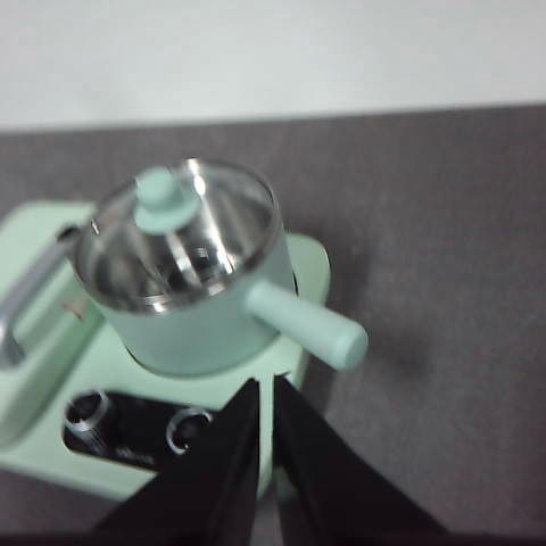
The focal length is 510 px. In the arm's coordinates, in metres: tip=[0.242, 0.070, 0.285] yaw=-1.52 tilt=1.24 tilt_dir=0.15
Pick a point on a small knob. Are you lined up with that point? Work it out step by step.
Small knob: at (162, 197)
Going straight down, the gripper lands: below the image
Error right in the image ≈ -0.092 m
Error up in the image ≈ 0.224 m
Image right, in the arm's axes = (cos(yaw), sin(yaw)) = (cos(-1.52), sin(-1.52)) = (0.051, -0.999)
Image up, in the arm's axes = (-sin(yaw), cos(yaw)) = (0.999, 0.051)
Move = error right · image right + error up · image up = -0.092 · (0.051, -0.999) + 0.224 · (0.999, 0.051) = (0.219, 0.103) m
Target = tip + move = (0.242, 0.070) + (0.219, 0.103) = (0.461, 0.173) m
Length of the move = √(0.219² + 0.103²) = 0.242 m
Lined up (within 0.02 m)? 0.242 ≥ 0.02, so no
